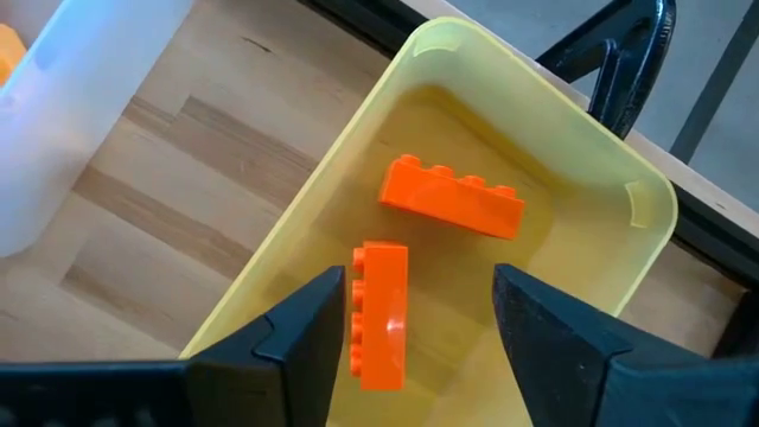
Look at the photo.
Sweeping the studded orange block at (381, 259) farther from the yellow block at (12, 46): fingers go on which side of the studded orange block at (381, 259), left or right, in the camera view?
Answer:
left
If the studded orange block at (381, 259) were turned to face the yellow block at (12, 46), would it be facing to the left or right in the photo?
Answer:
left
